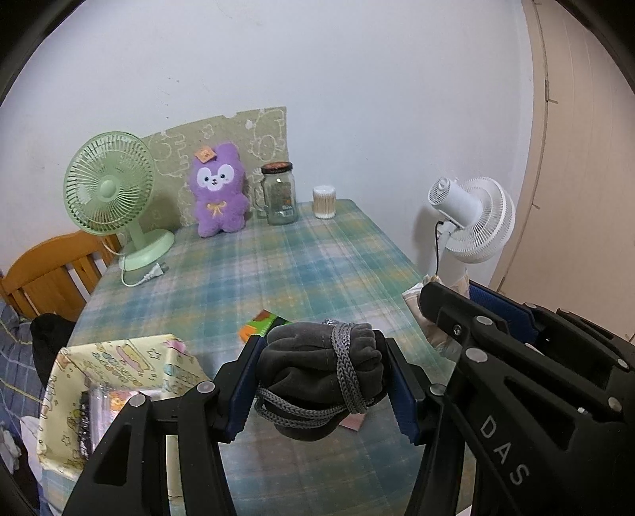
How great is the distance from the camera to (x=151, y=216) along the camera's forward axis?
0.55m

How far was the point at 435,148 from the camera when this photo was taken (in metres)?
0.66

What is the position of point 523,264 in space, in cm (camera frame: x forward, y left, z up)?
(88.8, -99.1, 6.5)

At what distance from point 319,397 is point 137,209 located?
51.9 cm

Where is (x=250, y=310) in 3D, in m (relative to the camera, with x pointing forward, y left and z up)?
(0.351, 0.104, -0.049)

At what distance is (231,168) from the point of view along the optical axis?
0.50 meters

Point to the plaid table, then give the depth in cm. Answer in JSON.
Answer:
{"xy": [278, 270], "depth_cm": 42.7}

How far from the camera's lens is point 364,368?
0.301 feet

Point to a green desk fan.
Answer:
[111, 191]

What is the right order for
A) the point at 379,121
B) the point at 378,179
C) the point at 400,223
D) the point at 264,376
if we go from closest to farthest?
the point at 264,376 → the point at 379,121 → the point at 378,179 → the point at 400,223

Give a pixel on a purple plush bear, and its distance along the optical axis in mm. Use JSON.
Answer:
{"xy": [218, 191], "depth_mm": 493}

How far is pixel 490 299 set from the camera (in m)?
0.10

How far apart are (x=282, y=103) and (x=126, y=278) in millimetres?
557

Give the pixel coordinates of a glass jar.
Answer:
(280, 195)

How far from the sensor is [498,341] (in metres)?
0.06

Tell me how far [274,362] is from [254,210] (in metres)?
0.60

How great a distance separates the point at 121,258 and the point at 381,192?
2.518 feet

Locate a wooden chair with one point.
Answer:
[48, 274]

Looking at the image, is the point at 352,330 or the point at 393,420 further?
the point at 393,420

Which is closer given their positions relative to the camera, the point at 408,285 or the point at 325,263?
the point at 408,285

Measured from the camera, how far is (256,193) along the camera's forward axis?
0.61 metres

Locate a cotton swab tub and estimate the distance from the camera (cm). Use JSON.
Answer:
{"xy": [324, 203], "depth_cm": 55.8}

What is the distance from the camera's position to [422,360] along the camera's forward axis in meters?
0.27
